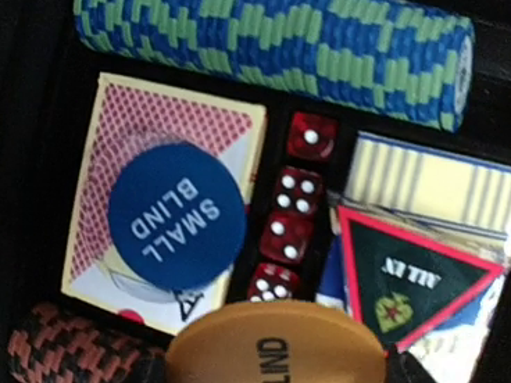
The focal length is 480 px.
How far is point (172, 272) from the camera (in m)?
0.152
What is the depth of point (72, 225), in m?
0.173
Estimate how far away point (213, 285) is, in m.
0.163
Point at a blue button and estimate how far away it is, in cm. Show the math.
Location: (177, 215)
Endpoints: (144, 152), (209, 281)
Span in pixels = √((209 − 144)² + (281 − 152)²) = 144 px
Physical span ≈ 4.8 cm
Distance = focal length × physical span / span in pixels = 480 × 4.8 / 144 = 16.0 cm
